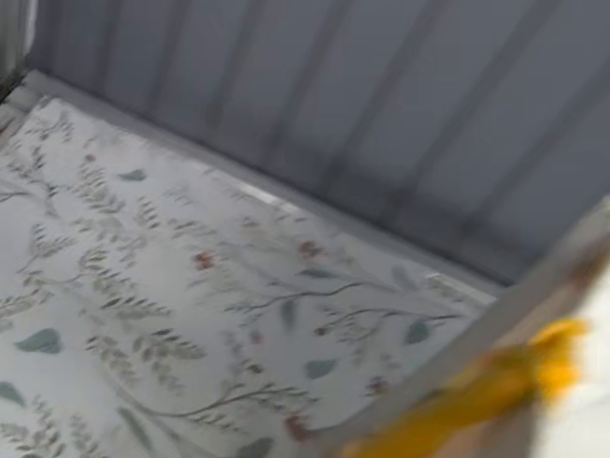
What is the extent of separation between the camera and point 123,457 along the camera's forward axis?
375 mm

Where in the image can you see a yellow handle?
(391,450)

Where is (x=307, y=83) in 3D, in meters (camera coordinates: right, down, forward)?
(-0.002, -0.111, 0.540)

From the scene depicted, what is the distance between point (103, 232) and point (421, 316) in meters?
0.25

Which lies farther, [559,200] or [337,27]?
[559,200]

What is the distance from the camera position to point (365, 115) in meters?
0.55

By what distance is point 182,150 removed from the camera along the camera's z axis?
559 millimetres

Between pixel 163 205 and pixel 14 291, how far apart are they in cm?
14.5

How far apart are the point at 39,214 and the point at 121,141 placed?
0.11 meters

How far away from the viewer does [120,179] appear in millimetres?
503

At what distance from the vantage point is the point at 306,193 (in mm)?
610

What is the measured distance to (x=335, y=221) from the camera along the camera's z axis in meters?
0.57

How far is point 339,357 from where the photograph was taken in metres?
0.49

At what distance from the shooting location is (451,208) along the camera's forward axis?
0.59m

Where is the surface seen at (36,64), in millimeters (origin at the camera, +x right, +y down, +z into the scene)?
(-256, -152, 567)

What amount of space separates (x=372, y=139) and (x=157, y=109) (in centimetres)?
18.6

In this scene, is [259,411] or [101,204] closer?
[259,411]

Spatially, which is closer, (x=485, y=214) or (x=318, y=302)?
(x=318, y=302)
